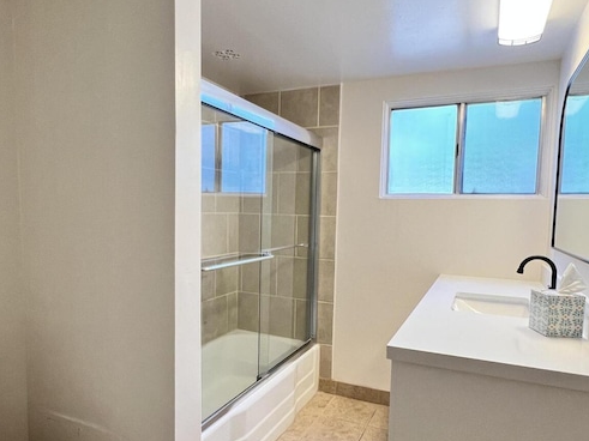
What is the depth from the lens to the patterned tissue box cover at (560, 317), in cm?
143.3
